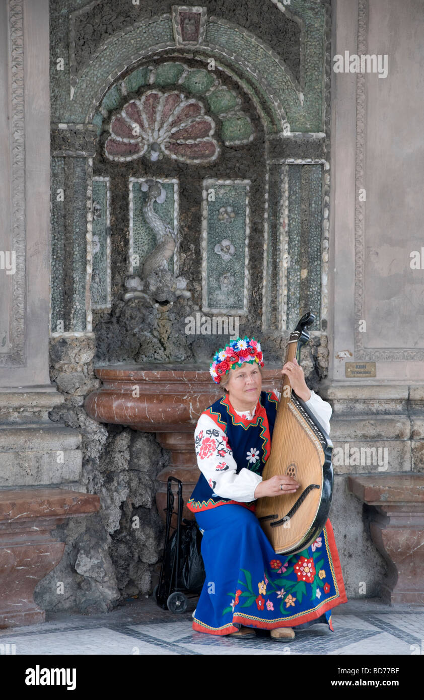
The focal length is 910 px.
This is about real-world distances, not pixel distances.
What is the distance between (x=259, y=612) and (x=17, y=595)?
4.05ft

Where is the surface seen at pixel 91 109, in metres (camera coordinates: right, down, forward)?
(-0.65, -1.31, 4.95)

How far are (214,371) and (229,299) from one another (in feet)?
4.88

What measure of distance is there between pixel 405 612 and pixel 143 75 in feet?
10.9

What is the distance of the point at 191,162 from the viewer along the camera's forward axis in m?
5.55

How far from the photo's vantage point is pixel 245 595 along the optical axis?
3.92 meters

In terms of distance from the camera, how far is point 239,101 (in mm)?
5422

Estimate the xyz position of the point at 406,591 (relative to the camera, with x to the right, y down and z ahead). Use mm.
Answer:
(1036, 1286, 4859)

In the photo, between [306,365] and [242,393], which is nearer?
[242,393]

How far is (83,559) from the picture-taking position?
4852 millimetres

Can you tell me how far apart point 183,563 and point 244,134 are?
2562 millimetres

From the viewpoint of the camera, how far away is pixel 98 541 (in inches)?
194

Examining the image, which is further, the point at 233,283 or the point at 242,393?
the point at 233,283

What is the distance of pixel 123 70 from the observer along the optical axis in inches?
198

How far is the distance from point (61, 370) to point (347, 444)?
1.65 meters

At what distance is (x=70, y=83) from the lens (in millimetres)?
4914

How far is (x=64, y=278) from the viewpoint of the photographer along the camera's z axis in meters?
5.00

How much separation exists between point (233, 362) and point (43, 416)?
1.29 m

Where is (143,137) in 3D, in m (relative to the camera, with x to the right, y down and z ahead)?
(-0.41, -1.26, 5.44)

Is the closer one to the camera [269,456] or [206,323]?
[269,456]

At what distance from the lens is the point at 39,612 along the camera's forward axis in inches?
176
